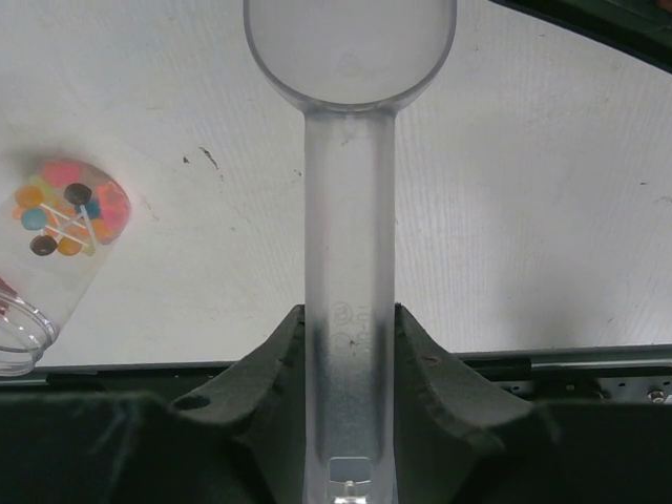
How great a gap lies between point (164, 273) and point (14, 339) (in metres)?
0.137

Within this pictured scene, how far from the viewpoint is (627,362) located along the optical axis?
414mm

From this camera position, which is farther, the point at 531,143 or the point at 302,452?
the point at 531,143

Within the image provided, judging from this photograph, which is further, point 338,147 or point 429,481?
point 338,147

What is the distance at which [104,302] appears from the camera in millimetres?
407

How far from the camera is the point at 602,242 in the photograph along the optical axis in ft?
1.008

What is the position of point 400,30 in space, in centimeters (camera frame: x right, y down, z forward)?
(1.7, -5.6, 11.5)

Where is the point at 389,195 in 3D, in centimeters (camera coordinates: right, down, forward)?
(1.5, -1.5, 12.4)

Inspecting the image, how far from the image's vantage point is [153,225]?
0.334m

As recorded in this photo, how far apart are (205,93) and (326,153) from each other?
0.546ft

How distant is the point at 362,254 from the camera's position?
12.2 centimetres

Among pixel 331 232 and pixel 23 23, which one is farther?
pixel 23 23

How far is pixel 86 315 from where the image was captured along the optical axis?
42.3 centimetres

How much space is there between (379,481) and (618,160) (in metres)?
0.241

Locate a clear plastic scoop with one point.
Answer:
(349, 158)

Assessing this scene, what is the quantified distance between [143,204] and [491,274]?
0.259 m

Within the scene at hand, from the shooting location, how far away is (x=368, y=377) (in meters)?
0.122

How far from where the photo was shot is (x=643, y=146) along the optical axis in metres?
0.254
